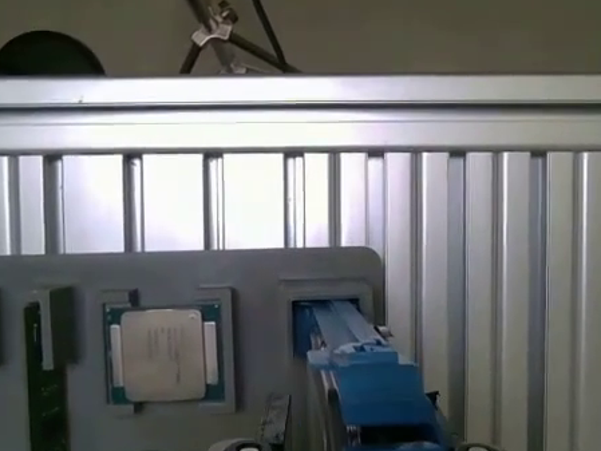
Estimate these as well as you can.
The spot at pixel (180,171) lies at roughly 26.0 centimeters from the camera.
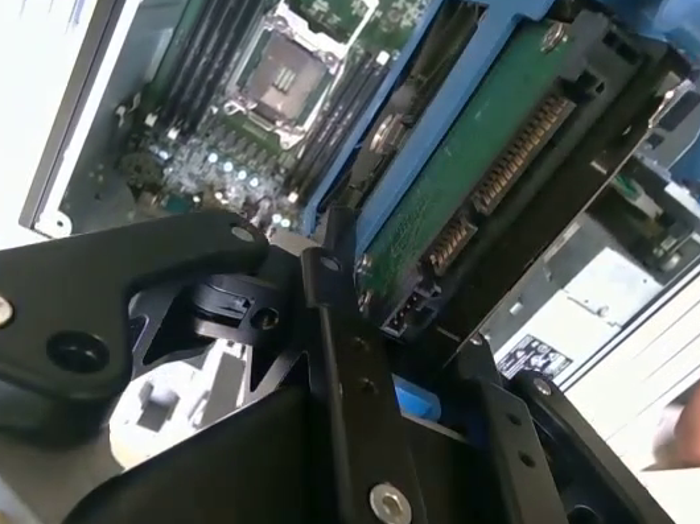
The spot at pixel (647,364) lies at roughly 41.9 centimeters from the camera.
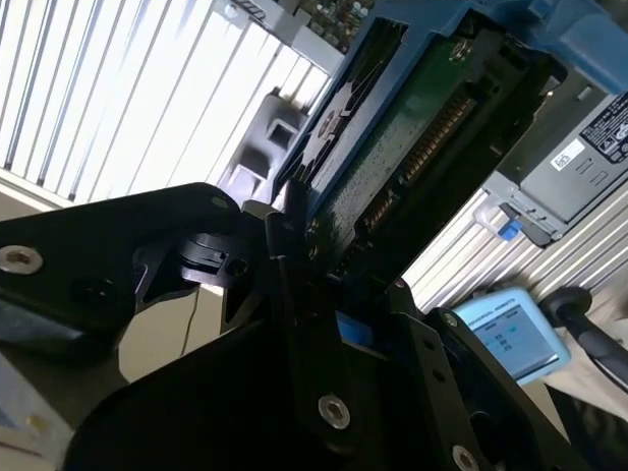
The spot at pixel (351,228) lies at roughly 11.1 centimeters from the camera.
